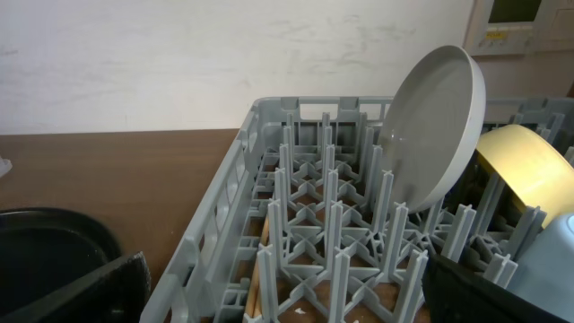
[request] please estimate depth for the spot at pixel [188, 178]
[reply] 0.465 m.
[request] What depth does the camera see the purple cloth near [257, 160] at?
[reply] There isn't a purple cloth in this view.
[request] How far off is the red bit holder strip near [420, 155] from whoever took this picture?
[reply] This photo doesn't show any red bit holder strip.
